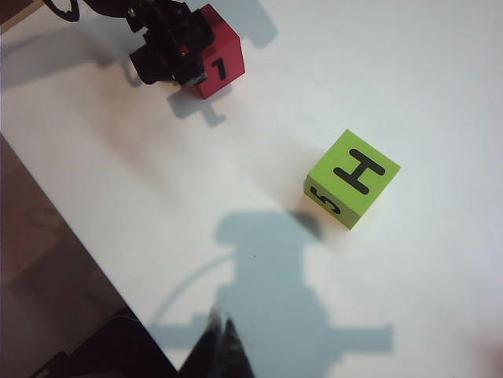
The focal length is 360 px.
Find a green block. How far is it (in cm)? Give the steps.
Position in the image: (354, 172)
Edge pixels: (324, 208), (372, 147)
Size in the image = √((372 − 324)² + (208 − 147)²) = 78 px
True size ≈ 6.3 cm
Depth = focal length × true size ÷ size in the image = 360 × 6.3 ÷ 78 = 29.1 cm
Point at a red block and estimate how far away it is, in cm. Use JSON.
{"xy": [222, 57], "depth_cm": 32.3}
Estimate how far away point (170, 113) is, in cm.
35.7
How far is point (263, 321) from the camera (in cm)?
29.1
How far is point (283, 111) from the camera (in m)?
0.35
